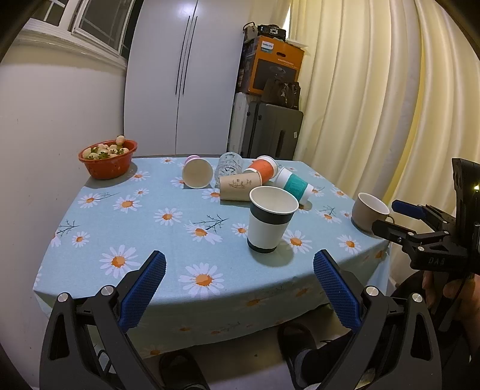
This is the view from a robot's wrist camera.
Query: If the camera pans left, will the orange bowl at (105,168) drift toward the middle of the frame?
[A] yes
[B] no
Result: A
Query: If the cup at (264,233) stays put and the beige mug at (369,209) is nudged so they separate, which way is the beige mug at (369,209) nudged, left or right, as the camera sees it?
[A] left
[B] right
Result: B
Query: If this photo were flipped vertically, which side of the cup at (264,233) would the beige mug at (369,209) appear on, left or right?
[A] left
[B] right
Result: B
